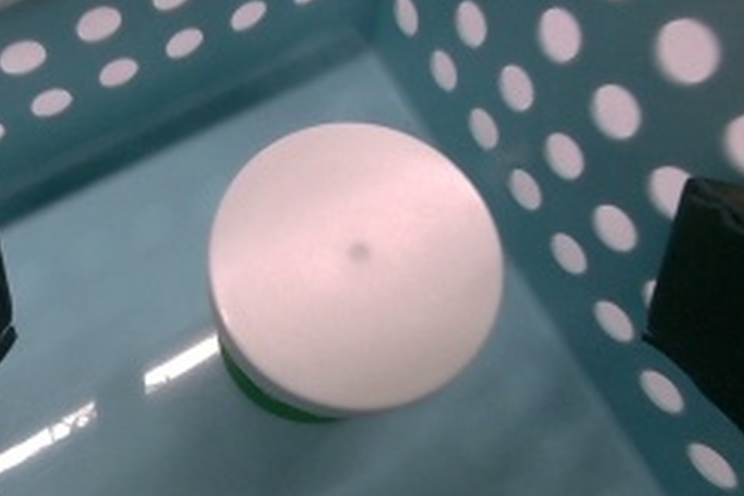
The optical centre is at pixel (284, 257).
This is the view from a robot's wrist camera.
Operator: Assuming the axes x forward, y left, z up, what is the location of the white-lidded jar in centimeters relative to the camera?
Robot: (8.8, -1.0, -0.1)
